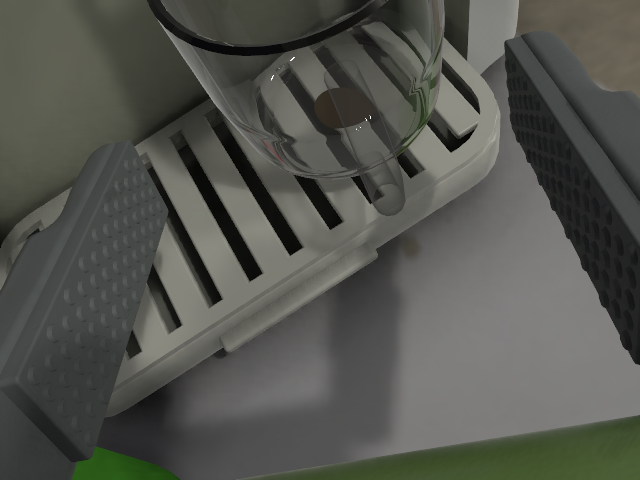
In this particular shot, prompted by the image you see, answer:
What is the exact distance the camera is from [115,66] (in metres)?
0.200

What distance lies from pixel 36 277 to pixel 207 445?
0.134m

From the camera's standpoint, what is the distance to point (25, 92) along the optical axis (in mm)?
191

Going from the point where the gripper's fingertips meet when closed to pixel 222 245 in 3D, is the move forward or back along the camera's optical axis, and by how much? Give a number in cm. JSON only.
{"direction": "forward", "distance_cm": 6.0}

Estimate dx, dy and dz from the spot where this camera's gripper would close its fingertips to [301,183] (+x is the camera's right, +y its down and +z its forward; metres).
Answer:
(-0.007, 0.005, 0.089)

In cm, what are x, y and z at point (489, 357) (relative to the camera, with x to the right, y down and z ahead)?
(5.8, 4.0, 20.9)

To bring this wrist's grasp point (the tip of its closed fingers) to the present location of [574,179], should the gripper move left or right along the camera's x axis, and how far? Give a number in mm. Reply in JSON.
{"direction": "right", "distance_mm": 39}

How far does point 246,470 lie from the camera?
21.4cm

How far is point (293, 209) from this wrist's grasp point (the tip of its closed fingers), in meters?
0.062

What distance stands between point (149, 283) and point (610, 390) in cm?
16.5

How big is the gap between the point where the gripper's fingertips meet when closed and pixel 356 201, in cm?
5.7

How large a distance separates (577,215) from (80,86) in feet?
0.536

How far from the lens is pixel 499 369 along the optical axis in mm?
207

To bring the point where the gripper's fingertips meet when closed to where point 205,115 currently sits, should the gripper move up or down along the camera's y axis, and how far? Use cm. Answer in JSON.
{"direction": "up", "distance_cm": 2.0}

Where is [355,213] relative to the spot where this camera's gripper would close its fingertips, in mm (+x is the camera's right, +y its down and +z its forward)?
(11, 18, 53)

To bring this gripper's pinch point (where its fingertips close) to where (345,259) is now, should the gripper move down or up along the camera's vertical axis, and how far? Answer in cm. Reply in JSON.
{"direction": "down", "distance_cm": 3.3}

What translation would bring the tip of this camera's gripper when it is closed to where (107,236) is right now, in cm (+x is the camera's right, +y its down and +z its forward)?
(-4.2, 2.6, -2.3)

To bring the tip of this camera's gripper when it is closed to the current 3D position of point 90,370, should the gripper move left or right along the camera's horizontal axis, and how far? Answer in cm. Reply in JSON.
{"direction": "left", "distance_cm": 4.0}

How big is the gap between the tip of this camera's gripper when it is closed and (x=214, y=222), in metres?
0.077

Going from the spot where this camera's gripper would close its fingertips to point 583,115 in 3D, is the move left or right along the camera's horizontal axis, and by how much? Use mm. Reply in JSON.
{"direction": "right", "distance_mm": 42}
